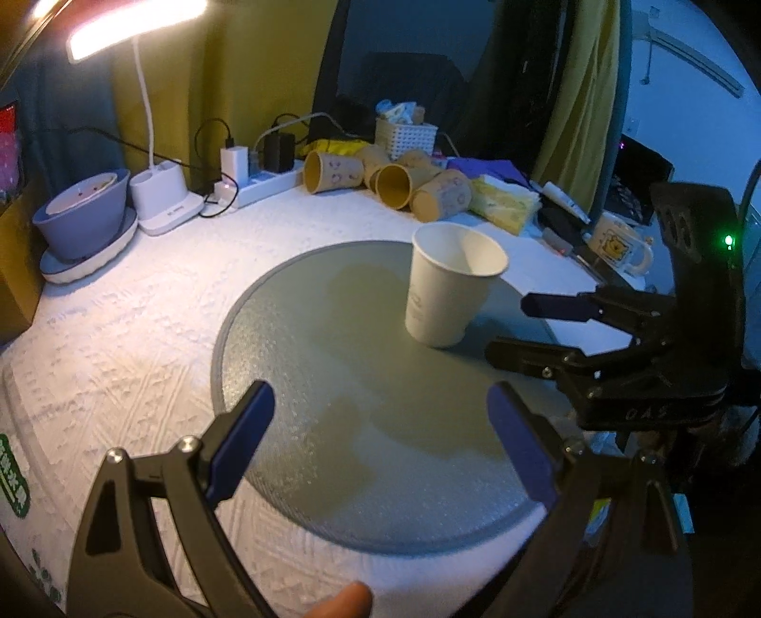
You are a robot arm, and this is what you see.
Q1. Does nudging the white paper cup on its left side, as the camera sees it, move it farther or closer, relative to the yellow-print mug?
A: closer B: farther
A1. A

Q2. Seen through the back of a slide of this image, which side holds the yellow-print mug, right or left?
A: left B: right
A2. A

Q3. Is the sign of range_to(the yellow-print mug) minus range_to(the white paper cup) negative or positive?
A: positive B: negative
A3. A

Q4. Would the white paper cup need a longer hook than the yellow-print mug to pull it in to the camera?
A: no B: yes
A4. A

